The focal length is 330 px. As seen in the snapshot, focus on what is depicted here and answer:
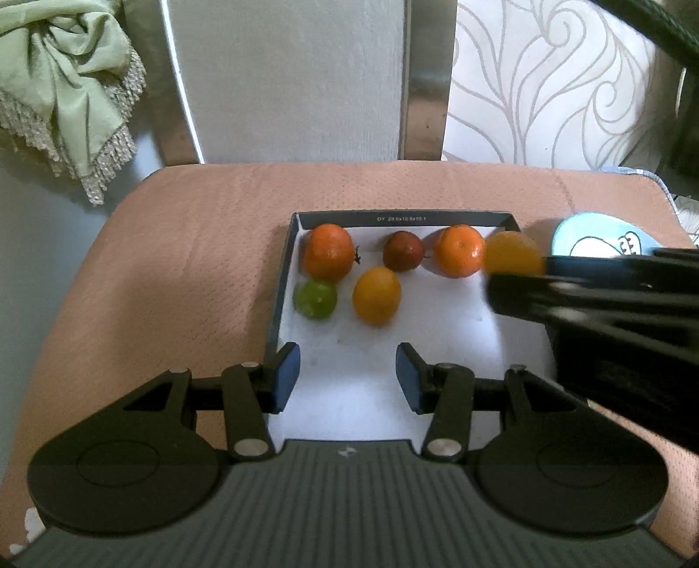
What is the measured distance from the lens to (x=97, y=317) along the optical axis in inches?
8.99

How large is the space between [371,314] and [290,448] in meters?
0.15

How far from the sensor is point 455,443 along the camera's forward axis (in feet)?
0.20

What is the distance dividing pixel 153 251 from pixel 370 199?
0.22m

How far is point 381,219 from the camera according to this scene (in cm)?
24.5

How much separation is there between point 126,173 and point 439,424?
60.2 centimetres

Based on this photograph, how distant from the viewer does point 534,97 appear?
393mm

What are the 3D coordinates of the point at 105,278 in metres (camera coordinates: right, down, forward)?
(-0.243, 0.003, 0.260)

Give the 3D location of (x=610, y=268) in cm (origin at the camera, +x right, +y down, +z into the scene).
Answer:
(11.5, -0.3, 11.0)

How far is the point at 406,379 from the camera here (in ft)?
0.40

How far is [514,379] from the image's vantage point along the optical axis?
0.09 meters

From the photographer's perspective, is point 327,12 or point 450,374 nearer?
point 450,374

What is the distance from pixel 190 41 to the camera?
0.28m

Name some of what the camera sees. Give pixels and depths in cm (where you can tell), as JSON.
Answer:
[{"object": "green fringed cloth", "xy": [66, 86]}, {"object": "dark red fruit", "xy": [401, 249], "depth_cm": 23.5}, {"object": "salmon chair seat", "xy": [196, 261], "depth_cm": 27.1}, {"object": "green lime", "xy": [315, 299], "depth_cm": 21.4}]

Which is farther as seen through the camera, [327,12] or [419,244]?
[327,12]

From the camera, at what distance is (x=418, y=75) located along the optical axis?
331mm

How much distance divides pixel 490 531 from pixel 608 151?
2.241ft

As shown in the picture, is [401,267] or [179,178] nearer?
[401,267]
